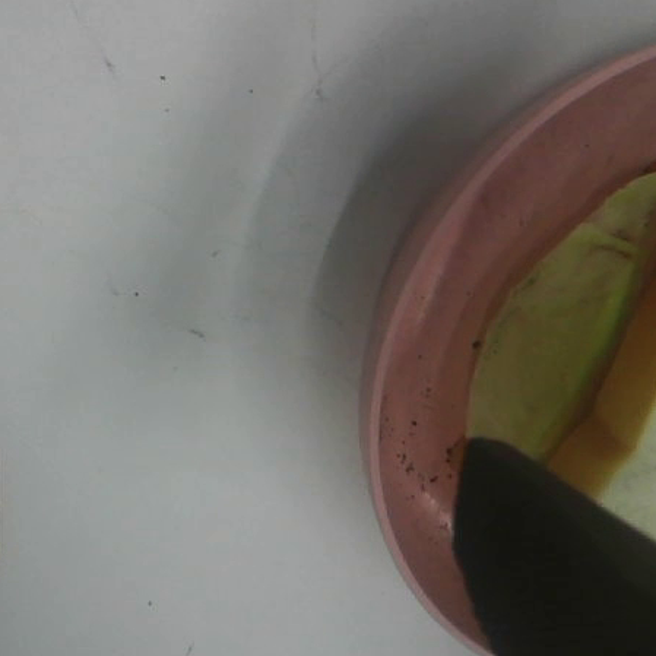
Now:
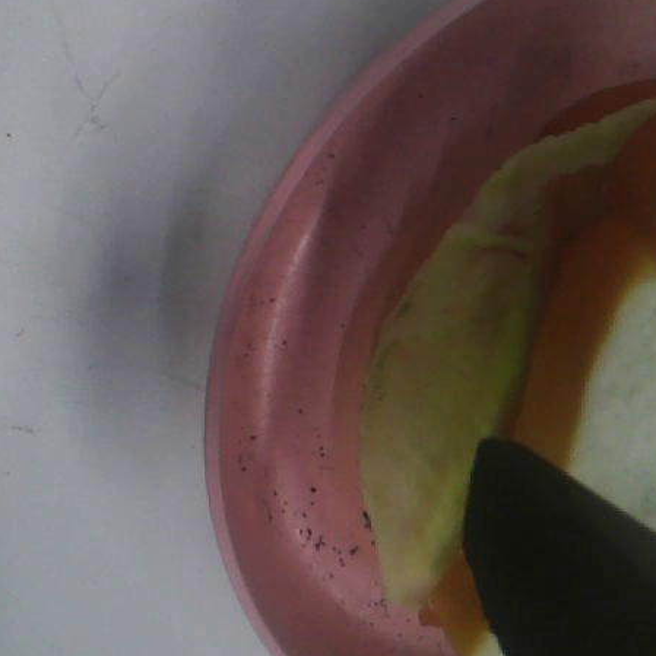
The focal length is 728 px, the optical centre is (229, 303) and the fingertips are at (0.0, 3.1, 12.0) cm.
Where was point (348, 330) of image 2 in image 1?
[471, 297]
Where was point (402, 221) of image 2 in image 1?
[532, 217]
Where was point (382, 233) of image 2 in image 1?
[515, 223]
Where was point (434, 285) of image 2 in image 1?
[556, 269]
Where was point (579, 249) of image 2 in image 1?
out of view
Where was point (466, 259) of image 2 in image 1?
[584, 252]
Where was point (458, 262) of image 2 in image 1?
[577, 253]
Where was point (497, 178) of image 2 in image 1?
[620, 194]
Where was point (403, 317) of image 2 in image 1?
[527, 290]
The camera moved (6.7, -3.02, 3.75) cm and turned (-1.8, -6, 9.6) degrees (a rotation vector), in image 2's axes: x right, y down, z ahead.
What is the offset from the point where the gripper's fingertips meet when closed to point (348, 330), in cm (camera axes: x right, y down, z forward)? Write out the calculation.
Same point in image 1: (471, 297)
Lens distortion: small
Corrected for the turn = (471, 297) rotated by (1.8, 6, -9.6) degrees = (553, 225)
Parallax in x = 553 − 348 = 205 px
Pixels from centre = 553 − 229 = 324 px
Depth = (focal length × move right − pixels from centre × move ahead) ÷ parallax = (728 × 6.7 − 324 × 3.75) ÷ 205 = (4877.6 − 1215) ÷ 205 = 3662.6 ÷ 205 = 17.9 cm
Right of the camera = (x − centre x) × depth ÷ focal length = (348 − 229) × 17.9 ÷ 728 = 2.9 cm
Down from the camera = (y − centre y) × depth ÷ focal length = (330 − 303) × 17.9 ÷ 728 = 0.7 cm
Offset = (right, down, depth) − fingertips = (2.9, 0.7, 17.9) − (0.0, 3.1, 12.0) = (2.9, -2.4, 5.9) cm
Between the fingers? no
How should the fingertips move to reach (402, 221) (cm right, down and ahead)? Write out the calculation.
Same point in image 1: (532, 217)
Lens distortion: small
Corrected for the turn = (532, 217) rotated by (1.8, 6, -9.6) degrees = (605, 130)
Parallax in x = 605 − 402 = 203 px
Pixels from centre = 605 − 229 = 376 px
Depth = (focal length × move right − pixels from centre × move ahead) ÷ parallax = (728 × 6.7 − 376 × 3.75) ÷ 203 = (4877.6 − 1410) ÷ 203 = 3467.6 ÷ 203 = 17.1 cm
Right of the camera = (x − centre x) × depth ÷ focal length = (402 − 229) × 17.1 ÷ 728 = 4.1 cm
Down from the camera = (y − centre y) × depth ÷ focal length = (221 − 303) × 17.1 ÷ 728 = -1.9 cm
Offset = (right, down, depth) − fingertips = (4.1, -1.9, 17.1) − (0.0, 3.1, 12.0) = (4.1, -5.0, 5.1) cm
Between the fingers? no
